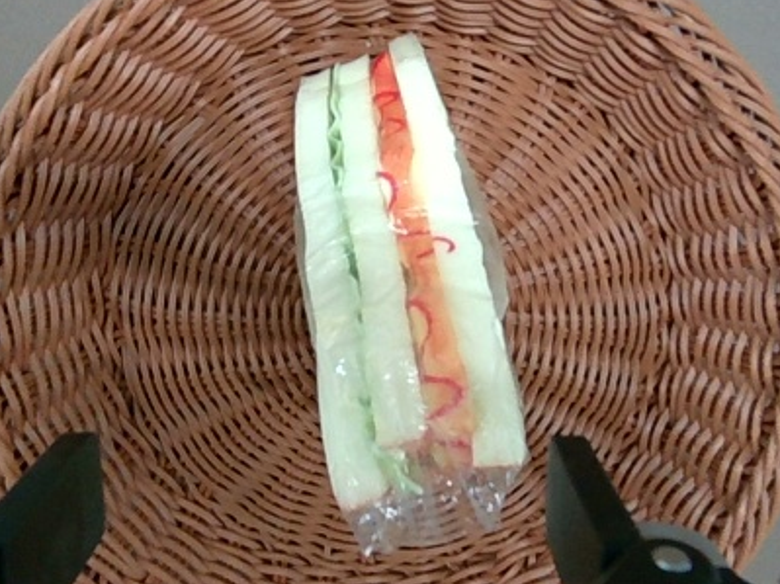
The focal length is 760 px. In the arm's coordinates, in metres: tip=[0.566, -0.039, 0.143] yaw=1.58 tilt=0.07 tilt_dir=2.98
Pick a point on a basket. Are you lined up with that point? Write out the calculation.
Basket: at (128, 303)
Going straight down, the gripper lands at: (335, 412)
Offset right in the picture ≈ -0.086 m
Offset up in the picture ≈ 0.004 m
Picture right, in the arm's axes = (cos(yaw), sin(yaw)) = (cos(1.58), sin(1.58)) = (-0.009, 1.000)
Picture up, in the arm's axes = (-sin(yaw), cos(yaw)) = (-1.000, -0.009)
Move = offset right * picture right + offset up * picture up = -0.086 * (-0.009, 1.000) + 0.004 * (-1.000, -0.009) = (-0.003, -0.086) m
Target = tip + move = (0.566, -0.039) + (-0.003, -0.086) = (0.563, -0.125) m
Distance to move = sqrt((-0.003)^2 + (-0.086)^2) = 0.086 m
Lined up (within 0.02 m)? 0.086 >= 0.02, so no
